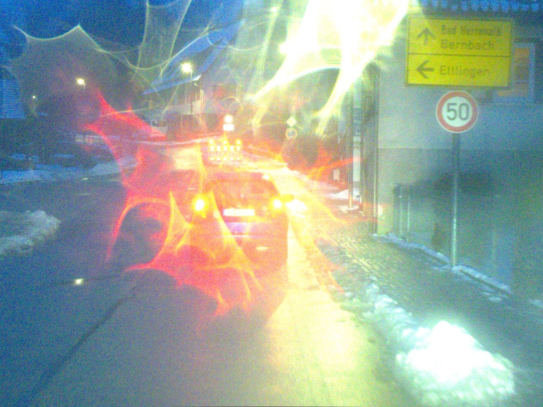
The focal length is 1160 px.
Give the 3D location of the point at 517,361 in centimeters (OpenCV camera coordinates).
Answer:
(187, 118, 882)

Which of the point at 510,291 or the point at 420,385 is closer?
the point at 420,385

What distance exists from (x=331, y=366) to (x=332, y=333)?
193 centimetres

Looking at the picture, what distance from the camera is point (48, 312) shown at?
12.6 meters

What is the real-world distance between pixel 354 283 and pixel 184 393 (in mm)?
7630

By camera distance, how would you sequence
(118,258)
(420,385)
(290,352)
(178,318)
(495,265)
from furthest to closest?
(118,258)
(495,265)
(178,318)
(290,352)
(420,385)

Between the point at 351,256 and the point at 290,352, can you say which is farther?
the point at 351,256

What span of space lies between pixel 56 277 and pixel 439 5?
6615mm

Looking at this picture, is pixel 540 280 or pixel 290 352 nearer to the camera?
pixel 290 352

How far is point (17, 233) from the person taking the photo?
943 inches

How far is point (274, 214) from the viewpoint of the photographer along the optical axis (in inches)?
740

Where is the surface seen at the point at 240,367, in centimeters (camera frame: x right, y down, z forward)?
(-25, 130, 926)

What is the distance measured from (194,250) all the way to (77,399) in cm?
1090

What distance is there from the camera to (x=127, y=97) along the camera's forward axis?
71.7 metres

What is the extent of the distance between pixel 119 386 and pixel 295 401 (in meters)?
1.26

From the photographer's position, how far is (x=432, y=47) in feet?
53.4

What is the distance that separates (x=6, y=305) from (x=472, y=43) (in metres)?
7.34

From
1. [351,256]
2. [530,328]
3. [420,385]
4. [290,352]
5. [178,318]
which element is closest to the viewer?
[420,385]

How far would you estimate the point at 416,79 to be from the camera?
16274 millimetres

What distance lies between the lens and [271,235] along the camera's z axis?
1885 cm

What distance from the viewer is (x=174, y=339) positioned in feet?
35.5

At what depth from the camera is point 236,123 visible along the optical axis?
71.7 meters

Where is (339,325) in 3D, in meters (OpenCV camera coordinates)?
(0.69, 1.23, 11.75)
